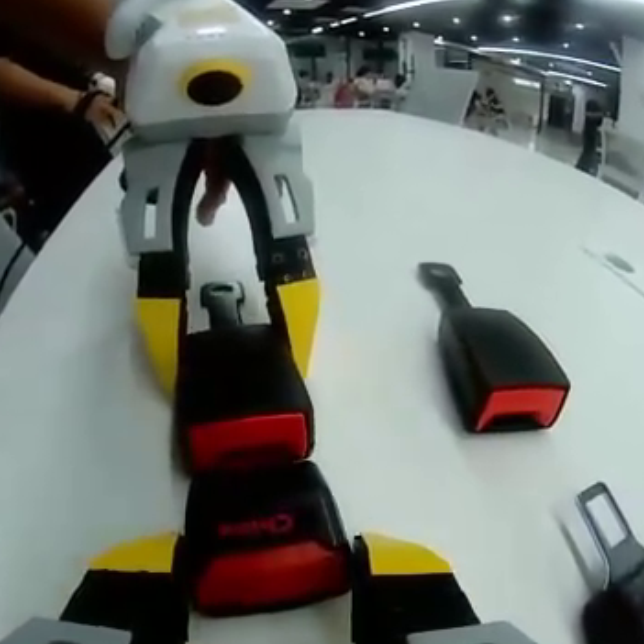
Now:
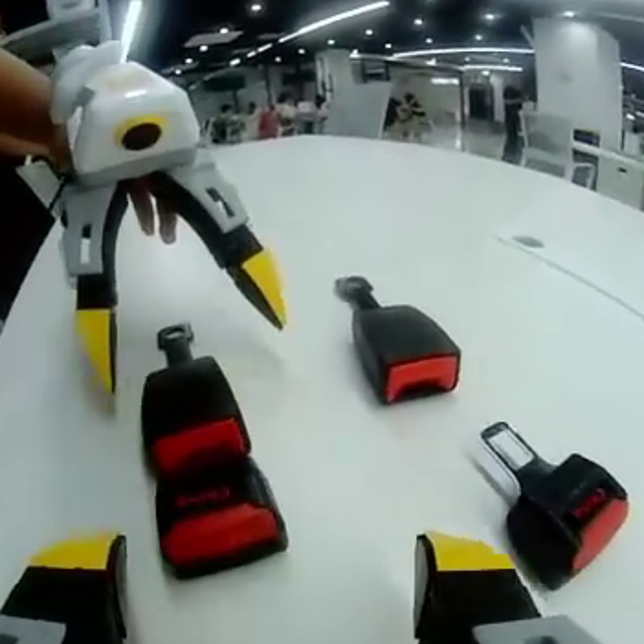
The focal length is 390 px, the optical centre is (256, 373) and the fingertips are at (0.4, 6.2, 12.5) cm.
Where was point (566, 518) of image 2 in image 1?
out of view
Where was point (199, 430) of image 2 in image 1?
[253, 420]
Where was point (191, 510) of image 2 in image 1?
[238, 543]
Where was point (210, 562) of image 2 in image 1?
[252, 606]
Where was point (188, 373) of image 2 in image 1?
[239, 343]
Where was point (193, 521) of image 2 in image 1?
[239, 558]
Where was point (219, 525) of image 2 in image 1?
[272, 566]
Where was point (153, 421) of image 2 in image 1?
[190, 395]
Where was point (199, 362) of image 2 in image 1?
[250, 330]
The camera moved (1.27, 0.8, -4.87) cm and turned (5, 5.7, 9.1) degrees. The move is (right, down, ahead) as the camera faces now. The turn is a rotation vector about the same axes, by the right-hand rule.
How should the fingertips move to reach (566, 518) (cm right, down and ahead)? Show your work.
Same point in image 1: out of view, so can't triangulate
Estimated depth ≈ 10.6 cm
Right of the camera ≈ 11.9 cm
Down from the camera ≈ 5.6 cm
From the fingertips = (right, down, depth) - fingertips = (11.9, 5.6, 10.6) - (0.4, 6.2, 12.5) = (11.5, -0.6, -1.9) cm
Between the fingers? no
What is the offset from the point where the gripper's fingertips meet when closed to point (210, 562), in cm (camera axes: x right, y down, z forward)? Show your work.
Same point in image 1: (252, 606)
Lens distortion: too large to triangulate
Estimated depth ≈ 14.2 cm
Right of the camera ≈ -1.8 cm
Down from the camera ≈ 7.6 cm
From the fingertips = (right, down, depth) - fingertips = (-1.8, 7.6, 14.2) - (0.4, 6.2, 12.5) = (-2.2, 1.4, 1.7) cm
Between the fingers? no
